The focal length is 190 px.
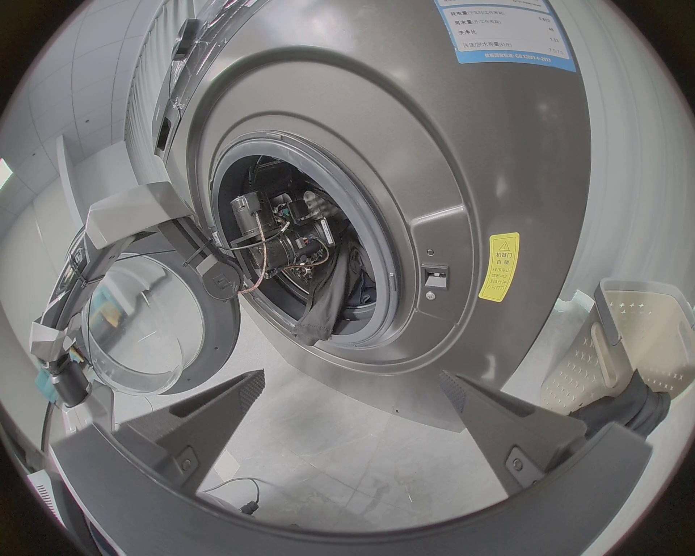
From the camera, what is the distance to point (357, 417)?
1.374 feet

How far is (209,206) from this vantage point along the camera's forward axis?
0.273 metres

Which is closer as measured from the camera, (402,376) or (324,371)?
(402,376)

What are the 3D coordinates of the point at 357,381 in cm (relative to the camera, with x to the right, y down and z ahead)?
(2.1, 21.7, 36.2)

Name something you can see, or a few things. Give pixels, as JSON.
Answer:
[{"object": "dark garment", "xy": [631, 408]}]

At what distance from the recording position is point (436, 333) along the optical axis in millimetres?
180

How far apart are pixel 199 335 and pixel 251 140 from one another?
0.382 metres

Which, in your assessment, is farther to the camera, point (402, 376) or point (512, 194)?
point (402, 376)

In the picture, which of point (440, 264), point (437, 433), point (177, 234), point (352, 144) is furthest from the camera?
point (437, 433)

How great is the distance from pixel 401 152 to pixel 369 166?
0.026 m

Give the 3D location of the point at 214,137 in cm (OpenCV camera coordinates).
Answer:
(-16.7, -17.5, 16.9)

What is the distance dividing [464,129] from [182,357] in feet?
1.720

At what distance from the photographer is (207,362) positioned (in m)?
0.357

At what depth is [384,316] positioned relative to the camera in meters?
0.198

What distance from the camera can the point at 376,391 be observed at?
34.4 centimetres

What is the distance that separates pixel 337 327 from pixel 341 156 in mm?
257

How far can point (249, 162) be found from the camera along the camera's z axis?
21.2 centimetres

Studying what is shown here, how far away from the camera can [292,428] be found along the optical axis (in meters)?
0.431
